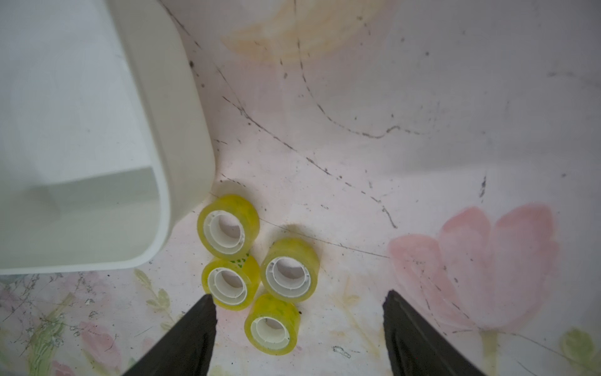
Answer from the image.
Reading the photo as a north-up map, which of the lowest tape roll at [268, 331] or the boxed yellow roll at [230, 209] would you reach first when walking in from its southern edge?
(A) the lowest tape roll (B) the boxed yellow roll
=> A
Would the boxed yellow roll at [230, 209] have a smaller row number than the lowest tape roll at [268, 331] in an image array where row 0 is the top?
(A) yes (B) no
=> A
